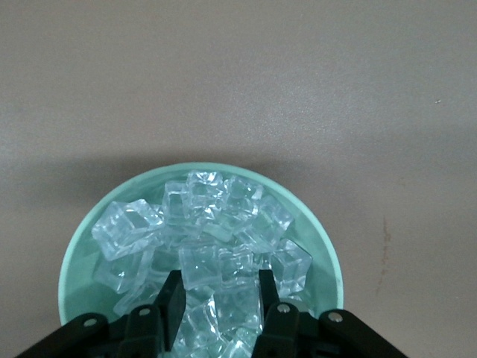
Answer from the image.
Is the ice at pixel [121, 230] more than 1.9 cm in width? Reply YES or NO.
YES.

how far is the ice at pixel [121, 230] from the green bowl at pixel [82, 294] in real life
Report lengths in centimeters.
About 3.9 cm.

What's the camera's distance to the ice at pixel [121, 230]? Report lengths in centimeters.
About 14.2 cm.

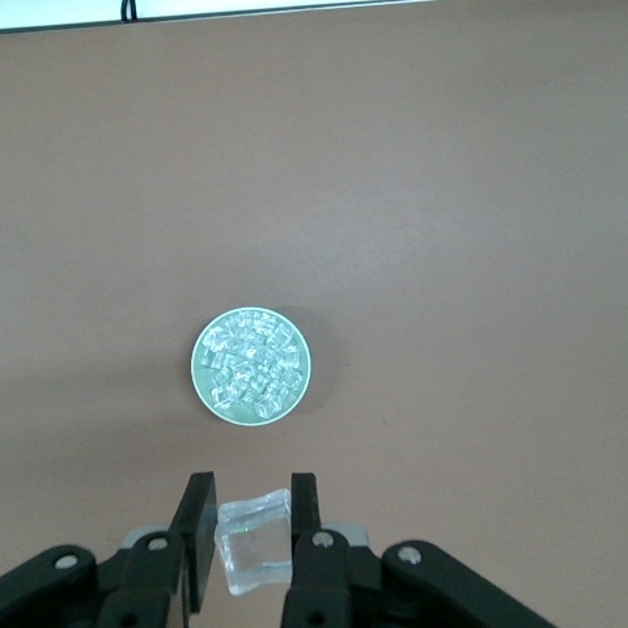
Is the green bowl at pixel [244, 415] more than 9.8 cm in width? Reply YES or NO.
YES.

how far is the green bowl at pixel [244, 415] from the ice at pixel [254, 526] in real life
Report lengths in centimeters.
About 43.0 cm.

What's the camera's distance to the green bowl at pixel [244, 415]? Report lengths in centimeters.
About 58.9 cm.

